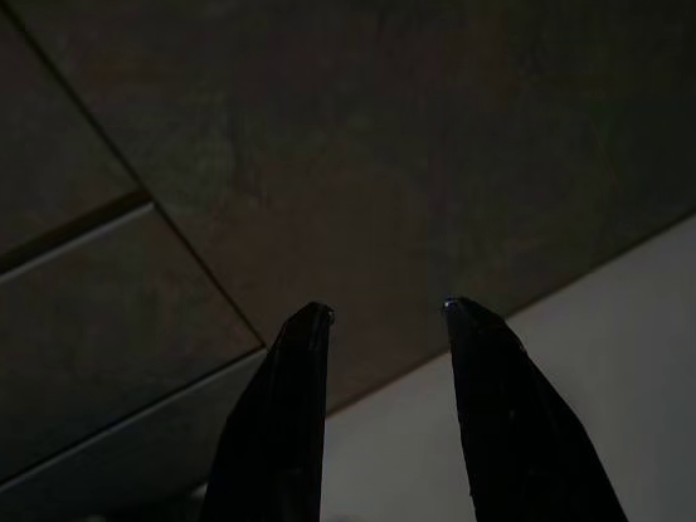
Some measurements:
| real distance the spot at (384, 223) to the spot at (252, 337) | 194 millimeters |
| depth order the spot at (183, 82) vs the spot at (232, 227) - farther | the spot at (232, 227) |
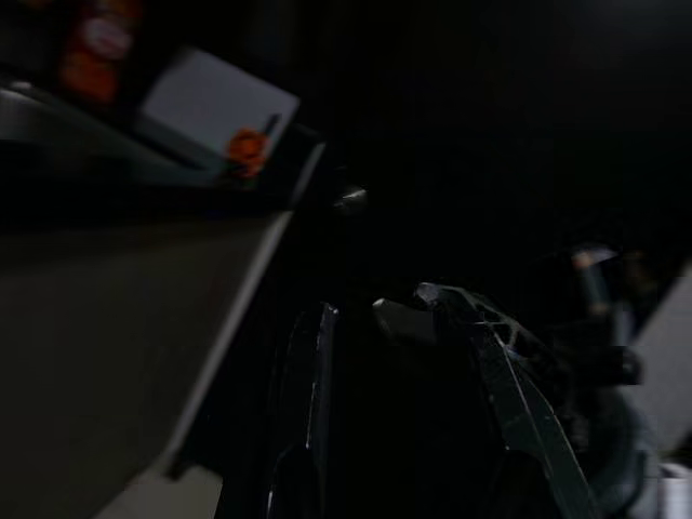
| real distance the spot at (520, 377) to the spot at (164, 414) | 1065 millimeters |
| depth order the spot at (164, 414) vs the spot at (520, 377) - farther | the spot at (164, 414) |
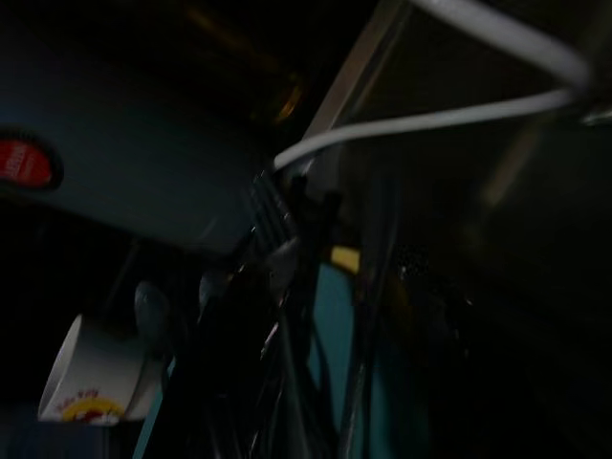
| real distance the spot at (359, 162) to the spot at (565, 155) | 204 millimeters |
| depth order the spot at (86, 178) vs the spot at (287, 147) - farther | the spot at (287, 147) |
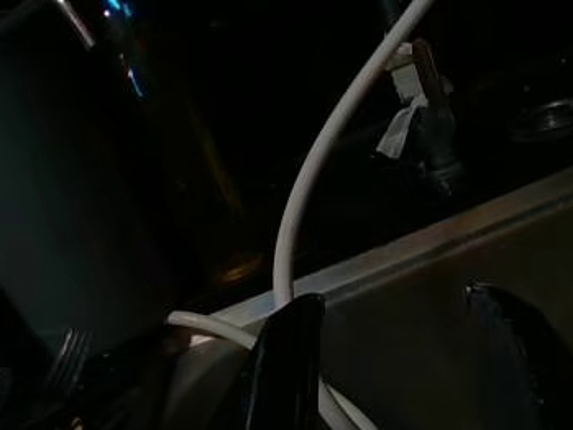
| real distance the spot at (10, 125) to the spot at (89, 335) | 158 millimeters |
